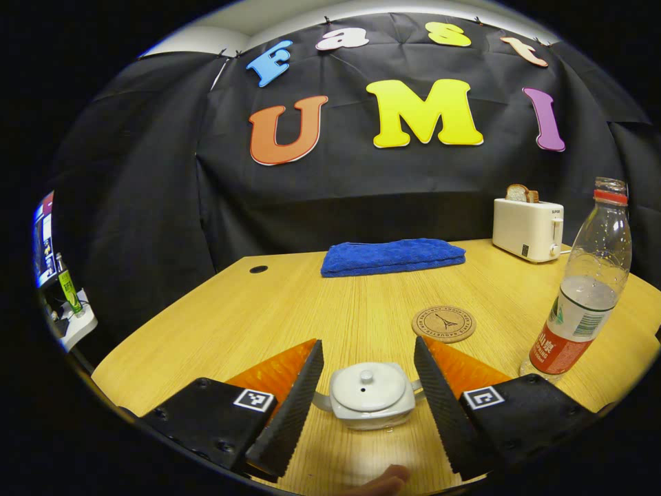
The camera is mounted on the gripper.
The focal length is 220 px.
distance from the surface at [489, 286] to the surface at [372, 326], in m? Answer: 0.236 meters
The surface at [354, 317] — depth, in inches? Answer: 12.7 inches
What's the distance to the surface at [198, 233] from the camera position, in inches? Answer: 30.5 inches
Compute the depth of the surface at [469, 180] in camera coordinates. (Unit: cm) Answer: 52.2 centimeters
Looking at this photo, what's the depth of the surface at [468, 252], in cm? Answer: 50.7 centimeters
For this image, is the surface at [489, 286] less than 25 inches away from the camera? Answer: yes
